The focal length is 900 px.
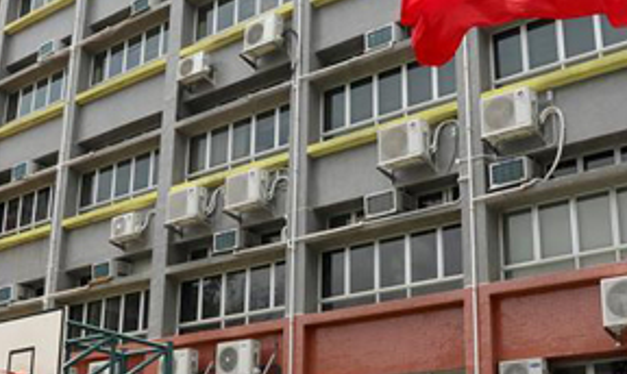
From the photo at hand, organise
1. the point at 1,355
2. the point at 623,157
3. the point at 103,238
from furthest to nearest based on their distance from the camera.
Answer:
1. the point at 103,238
2. the point at 1,355
3. the point at 623,157

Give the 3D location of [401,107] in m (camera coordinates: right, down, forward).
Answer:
(1.83, -1.64, 19.40)

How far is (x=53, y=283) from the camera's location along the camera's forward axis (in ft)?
78.6

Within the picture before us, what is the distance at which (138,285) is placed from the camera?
74.0ft

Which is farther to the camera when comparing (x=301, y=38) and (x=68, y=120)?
(x=68, y=120)

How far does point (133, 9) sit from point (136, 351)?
10776 millimetres

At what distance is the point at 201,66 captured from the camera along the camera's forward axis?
22.6m

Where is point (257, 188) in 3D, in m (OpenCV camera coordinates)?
(-1.23, 0.04, 19.89)

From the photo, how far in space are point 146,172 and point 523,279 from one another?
37.9 ft

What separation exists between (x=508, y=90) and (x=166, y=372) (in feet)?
28.4

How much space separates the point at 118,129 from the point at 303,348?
9842mm

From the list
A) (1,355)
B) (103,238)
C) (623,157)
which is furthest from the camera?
(103,238)

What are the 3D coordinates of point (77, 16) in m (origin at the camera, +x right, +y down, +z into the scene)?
(-7.16, -5.14, 27.41)

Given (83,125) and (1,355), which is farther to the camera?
(83,125)

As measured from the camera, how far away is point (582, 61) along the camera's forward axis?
17.1 metres

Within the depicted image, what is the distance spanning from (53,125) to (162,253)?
751cm

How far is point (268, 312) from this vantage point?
65.3 feet

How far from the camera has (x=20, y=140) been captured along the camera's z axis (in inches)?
1089

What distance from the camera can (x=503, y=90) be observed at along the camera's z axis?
671 inches

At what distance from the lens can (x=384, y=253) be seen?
18.6m

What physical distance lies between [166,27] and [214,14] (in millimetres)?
1768

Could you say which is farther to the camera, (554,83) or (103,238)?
(103,238)

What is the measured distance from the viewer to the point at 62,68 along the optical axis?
27.8m
